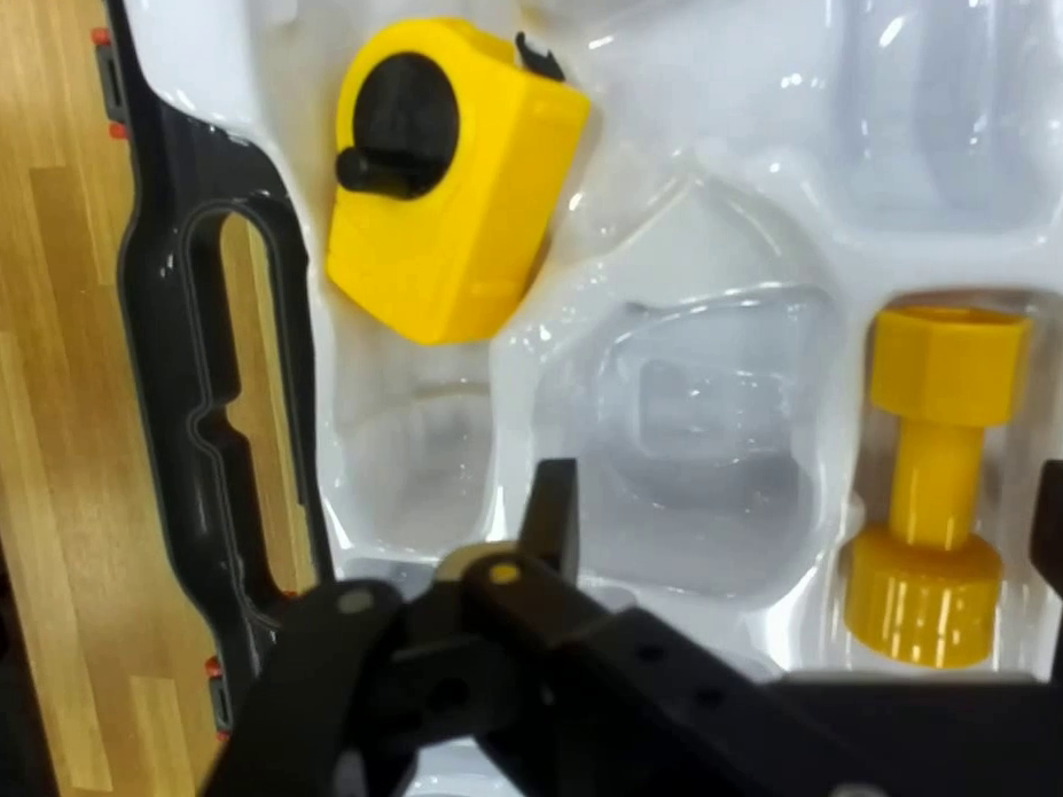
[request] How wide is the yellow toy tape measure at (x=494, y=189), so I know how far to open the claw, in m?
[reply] 0.044 metres
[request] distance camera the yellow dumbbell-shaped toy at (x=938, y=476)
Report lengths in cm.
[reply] 15.0 centimetres
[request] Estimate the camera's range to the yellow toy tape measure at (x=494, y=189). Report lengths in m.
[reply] 0.165 metres
